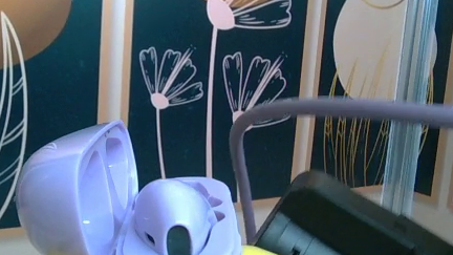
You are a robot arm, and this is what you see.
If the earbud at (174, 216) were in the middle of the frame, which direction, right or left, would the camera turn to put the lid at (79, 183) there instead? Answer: left
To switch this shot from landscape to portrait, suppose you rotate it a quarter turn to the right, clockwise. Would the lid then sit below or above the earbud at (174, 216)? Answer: above
